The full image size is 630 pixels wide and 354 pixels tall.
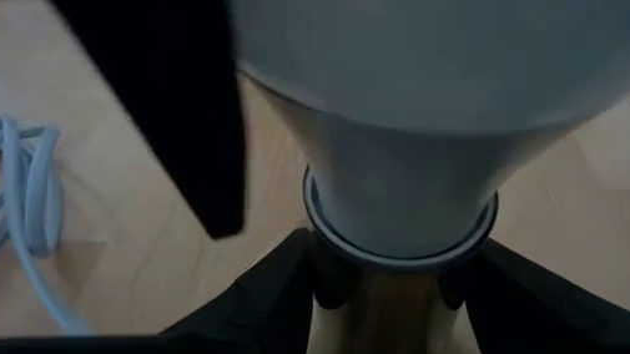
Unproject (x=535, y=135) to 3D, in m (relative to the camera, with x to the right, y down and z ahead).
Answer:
(0.026, -0.005, 0.046)

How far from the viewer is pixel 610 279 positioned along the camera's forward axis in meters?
0.150

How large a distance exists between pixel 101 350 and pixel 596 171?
22.6cm

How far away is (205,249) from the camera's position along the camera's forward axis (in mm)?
174

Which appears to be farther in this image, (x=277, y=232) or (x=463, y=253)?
(x=277, y=232)

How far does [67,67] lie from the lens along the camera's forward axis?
29.0 cm

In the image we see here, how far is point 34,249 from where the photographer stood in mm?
161

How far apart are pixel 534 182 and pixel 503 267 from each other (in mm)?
133

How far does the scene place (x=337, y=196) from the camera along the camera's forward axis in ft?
0.236

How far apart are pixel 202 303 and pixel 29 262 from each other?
0.212 feet

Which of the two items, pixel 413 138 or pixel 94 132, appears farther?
pixel 94 132

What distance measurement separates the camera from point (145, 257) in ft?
0.563

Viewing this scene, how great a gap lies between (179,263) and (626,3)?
16.6 cm

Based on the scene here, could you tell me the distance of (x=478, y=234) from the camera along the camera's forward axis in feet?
0.259

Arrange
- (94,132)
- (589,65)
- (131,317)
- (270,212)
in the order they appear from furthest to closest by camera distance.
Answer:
1. (94,132)
2. (270,212)
3. (131,317)
4. (589,65)

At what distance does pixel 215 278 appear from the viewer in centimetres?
16.4

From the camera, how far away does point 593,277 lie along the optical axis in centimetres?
15.1

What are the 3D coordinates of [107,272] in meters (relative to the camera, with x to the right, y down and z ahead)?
(-0.082, 0.038, 0.166)

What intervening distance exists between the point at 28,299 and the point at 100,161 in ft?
0.251

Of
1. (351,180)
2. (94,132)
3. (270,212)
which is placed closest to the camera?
(351,180)

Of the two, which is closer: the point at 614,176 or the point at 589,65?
the point at 589,65

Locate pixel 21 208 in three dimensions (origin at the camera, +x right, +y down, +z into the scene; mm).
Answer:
(-118, 13, 172)

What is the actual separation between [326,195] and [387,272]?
19mm
